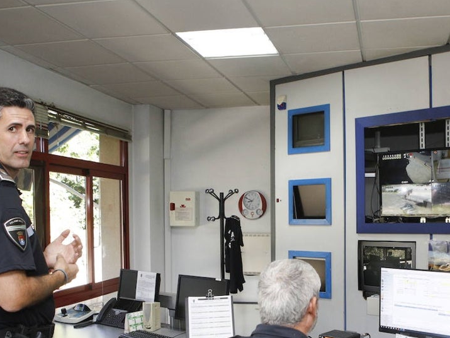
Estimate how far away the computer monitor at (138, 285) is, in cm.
341.8
